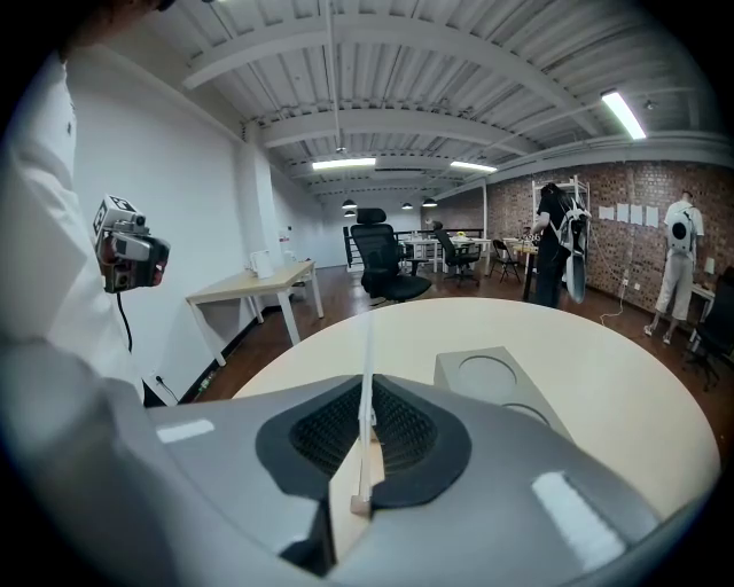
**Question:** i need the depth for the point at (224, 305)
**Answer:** Looks like 62.6 in.

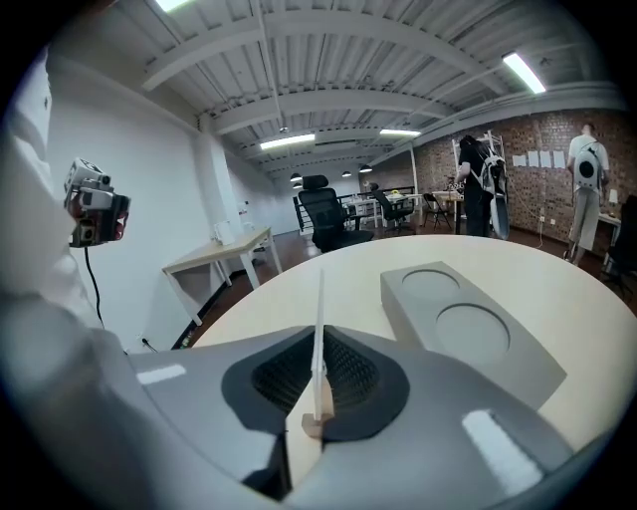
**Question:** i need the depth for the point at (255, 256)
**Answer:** Looks like 132.6 in.

